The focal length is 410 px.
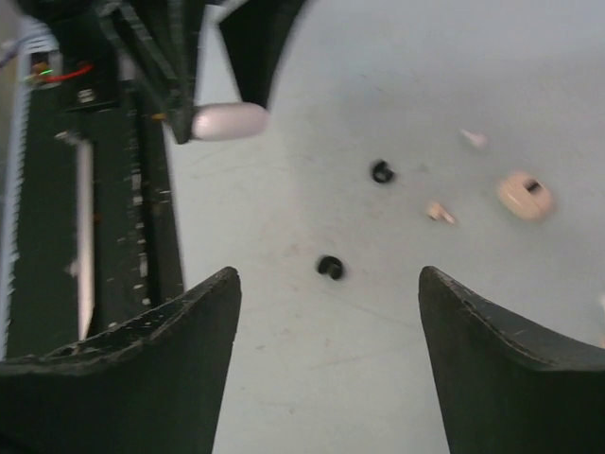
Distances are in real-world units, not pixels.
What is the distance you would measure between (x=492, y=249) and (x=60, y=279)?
414 mm

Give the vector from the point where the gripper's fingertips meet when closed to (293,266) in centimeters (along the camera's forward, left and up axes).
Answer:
(24.4, 1.7, -2.0)

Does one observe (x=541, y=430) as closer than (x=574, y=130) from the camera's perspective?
Yes

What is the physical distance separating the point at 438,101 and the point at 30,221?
0.465 m

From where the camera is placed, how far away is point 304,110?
0.485 metres

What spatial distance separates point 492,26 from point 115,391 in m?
0.648

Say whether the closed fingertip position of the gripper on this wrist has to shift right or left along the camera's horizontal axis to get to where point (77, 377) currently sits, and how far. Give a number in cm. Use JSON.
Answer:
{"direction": "left", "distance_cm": 4.1}

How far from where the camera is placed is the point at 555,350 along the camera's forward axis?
7.2cm

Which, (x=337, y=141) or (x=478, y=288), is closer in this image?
(x=478, y=288)

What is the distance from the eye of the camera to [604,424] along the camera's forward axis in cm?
5.0

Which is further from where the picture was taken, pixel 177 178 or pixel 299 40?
pixel 299 40

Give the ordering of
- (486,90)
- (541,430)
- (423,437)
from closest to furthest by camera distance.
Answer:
(541,430)
(423,437)
(486,90)

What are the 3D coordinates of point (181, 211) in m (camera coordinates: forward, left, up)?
(0.425, 0.122, 0.016)

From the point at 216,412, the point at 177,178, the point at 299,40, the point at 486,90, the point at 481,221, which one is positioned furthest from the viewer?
the point at 299,40

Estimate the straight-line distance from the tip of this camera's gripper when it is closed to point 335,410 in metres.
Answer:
0.228

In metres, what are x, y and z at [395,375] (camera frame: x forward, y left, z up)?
(0.344, -0.080, -0.127)

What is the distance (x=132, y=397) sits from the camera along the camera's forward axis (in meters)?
0.072

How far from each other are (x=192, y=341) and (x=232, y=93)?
0.446 metres

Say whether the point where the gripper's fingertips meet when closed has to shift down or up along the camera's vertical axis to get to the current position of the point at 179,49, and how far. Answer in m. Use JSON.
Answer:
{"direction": "up", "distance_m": 0.111}

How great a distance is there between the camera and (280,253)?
400 millimetres

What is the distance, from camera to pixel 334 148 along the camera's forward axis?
45.7 cm

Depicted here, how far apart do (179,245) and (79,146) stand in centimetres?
17.2

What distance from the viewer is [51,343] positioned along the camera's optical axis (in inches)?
14.28

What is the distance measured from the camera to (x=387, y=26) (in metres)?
0.553

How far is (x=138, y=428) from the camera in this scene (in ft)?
0.242

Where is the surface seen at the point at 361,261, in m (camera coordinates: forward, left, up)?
(0.393, -0.058, -0.034)

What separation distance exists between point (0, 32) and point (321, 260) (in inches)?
20.62
